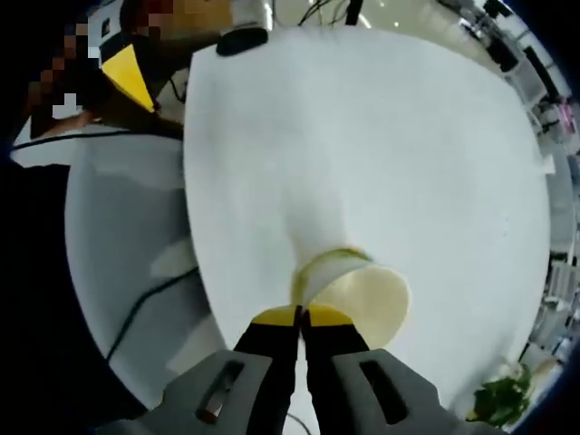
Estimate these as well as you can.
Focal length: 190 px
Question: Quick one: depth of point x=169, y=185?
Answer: 0.234 m

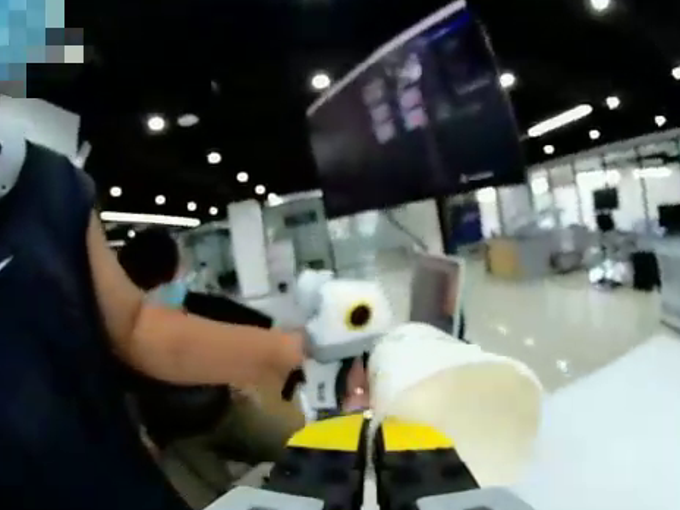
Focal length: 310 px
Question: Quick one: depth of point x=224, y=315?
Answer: 1.070 m

